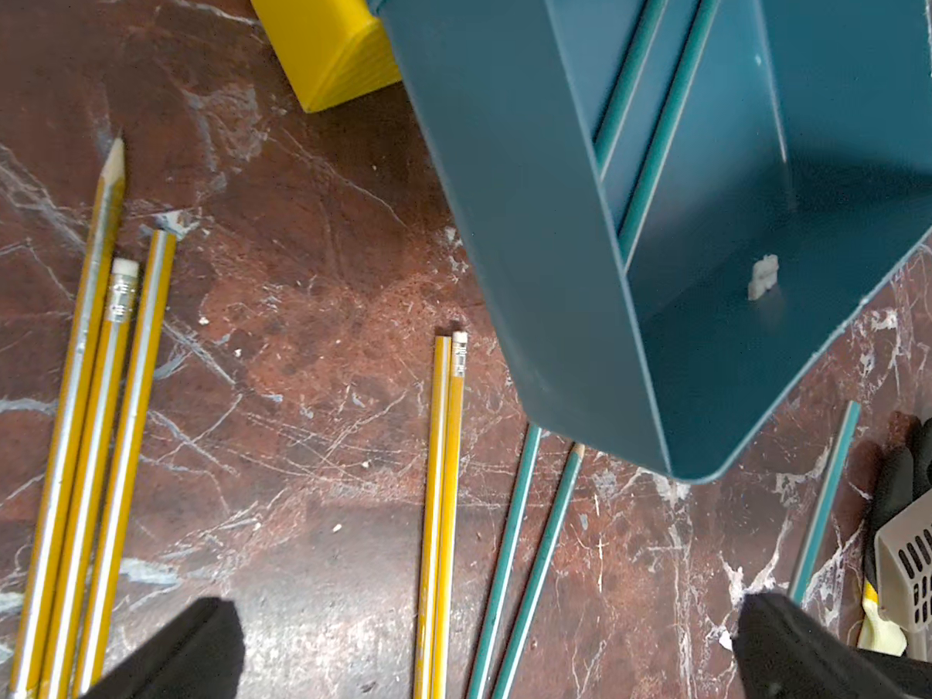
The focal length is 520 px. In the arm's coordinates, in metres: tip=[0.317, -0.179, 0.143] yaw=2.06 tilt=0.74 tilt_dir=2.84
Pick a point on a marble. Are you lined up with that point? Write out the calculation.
Marble: pixel (310, 267)
Where the gripper would land if lowered straight down: (309, 472)
Gap right in the image ≈ 0.000 m
Gap up in the image ≈ 0.076 m
Image right, in the arm's axes = (cos(yaw), sin(yaw)) = (cos(2.06), sin(2.06)) = (-0.470, 0.883)
Image up, in the arm's axes = (-sin(yaw), cos(yaw)) = (-0.883, -0.470)
Move = gap right × image right + gap up × image up = 0.000 × (-0.470, 0.883) + 0.076 × (-0.883, -0.470) = (-0.067, -0.036) m
Goal = tip + move = (0.317, -0.179) + (-0.067, -0.036) = (0.250, -0.215) m
Length of the move = √((-0.067)² + (-0.036)²) = 0.076 m
Lined up (within 0.02 m)? 0.076 ≥ 0.02, so no
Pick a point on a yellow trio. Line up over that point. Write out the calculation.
Yellow trio: pixel (95, 468)
Where the gripper would land if lowered straight down: (309, 472)
Gap right in the image ≈ -0.068 m
Gap up in the image ≈ 0.011 m
Image right, in the arm's axes = (cos(yaw), sin(yaw)) = (cos(2.06), sin(2.06)) = (-0.470, 0.883)
Image up, in the arm's axes = (-sin(yaw), cos(yaw)) = (-0.883, -0.470)
Move = gap right × image right + gap up × image up = -0.068 × (-0.470, 0.883) + 0.011 × (-0.883, -0.470) = (0.022, -0.065) m
Goal = tip + move = (0.317, -0.179) + (0.022, -0.065) = (0.339, -0.244) m
Length of the move = √(0.022² + (-0.065)²) = 0.069 m
Lined up already (within 0.02 m)? 0.069 ≥ 0.02, so no
